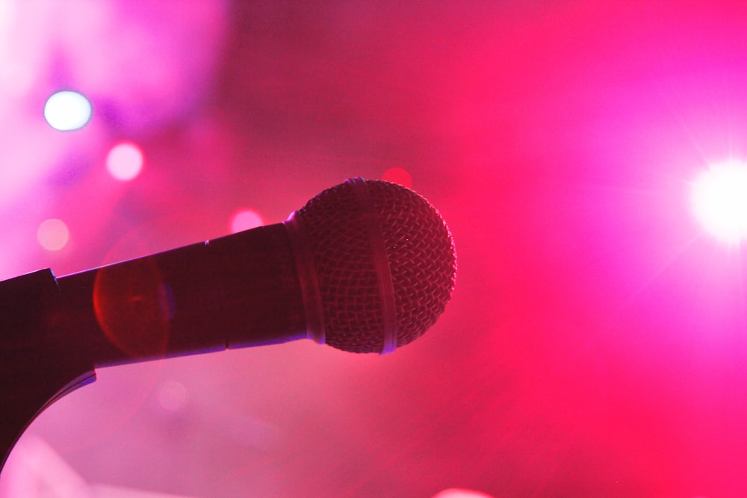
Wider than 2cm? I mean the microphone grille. Yes.
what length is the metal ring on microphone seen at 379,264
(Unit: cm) 5.1cm.
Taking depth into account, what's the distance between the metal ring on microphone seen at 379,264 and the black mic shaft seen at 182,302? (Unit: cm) 5.6cm.
